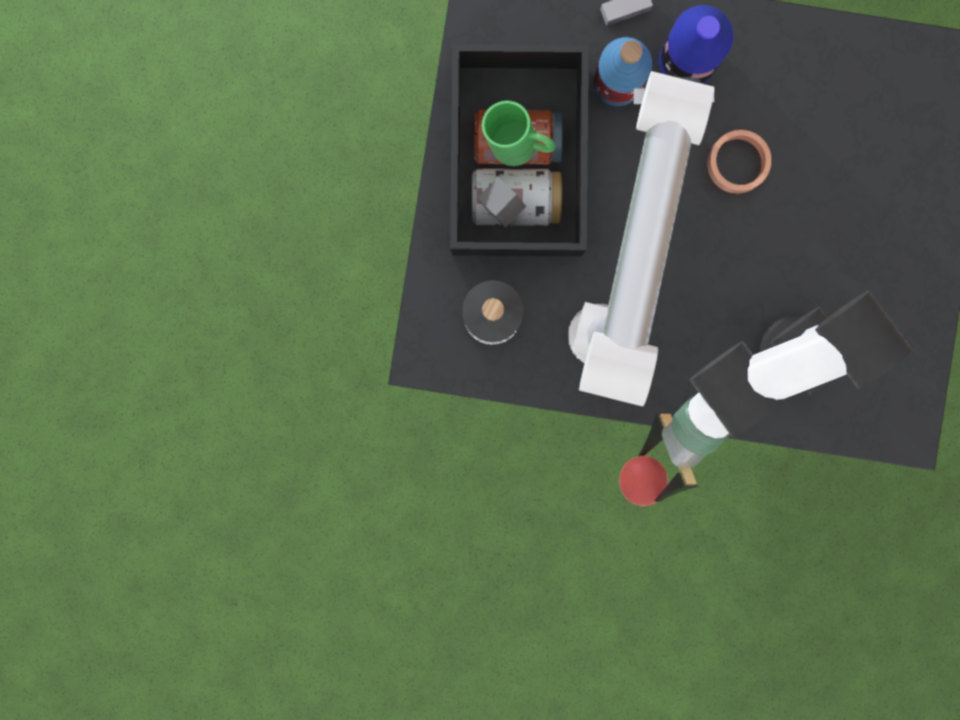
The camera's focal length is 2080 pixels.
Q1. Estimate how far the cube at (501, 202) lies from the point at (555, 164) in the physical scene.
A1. 0.18 m

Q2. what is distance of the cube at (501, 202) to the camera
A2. 3.08 m

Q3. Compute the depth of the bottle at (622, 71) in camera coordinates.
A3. 3.00 m

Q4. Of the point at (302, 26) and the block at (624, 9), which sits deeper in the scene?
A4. the point at (302, 26)

